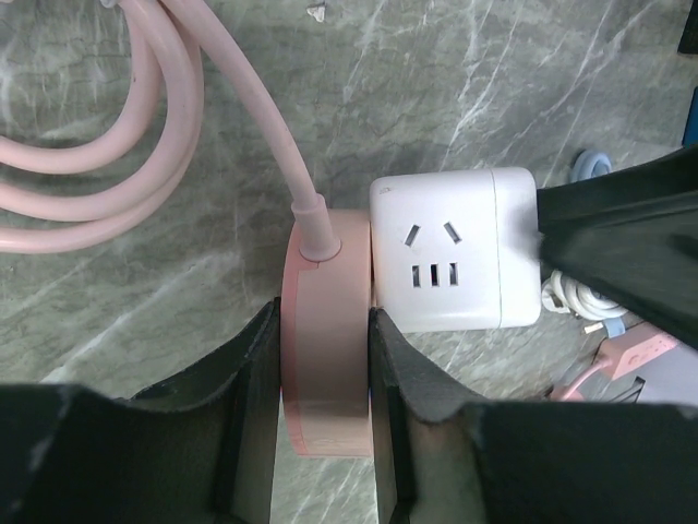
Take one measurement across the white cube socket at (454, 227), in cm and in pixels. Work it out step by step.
True span ≈ 5.4 cm
Endpoints: (451, 173), (460, 329)
Span in pixels = √((460 − 451)² + (329 − 173)²) = 156 px
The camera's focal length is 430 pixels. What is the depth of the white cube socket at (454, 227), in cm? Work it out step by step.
Distance from the camera = focal length × true span ÷ span in pixels = 430 × 5.4 ÷ 156 = 14.9 cm
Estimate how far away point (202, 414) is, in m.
0.06
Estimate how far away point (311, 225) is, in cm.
13.1
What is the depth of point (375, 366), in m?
0.12
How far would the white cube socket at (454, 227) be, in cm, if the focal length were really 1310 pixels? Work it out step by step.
Distance from the camera = focal length × true span ÷ span in pixels = 1310 × 5.4 ÷ 156 = 45.3 cm
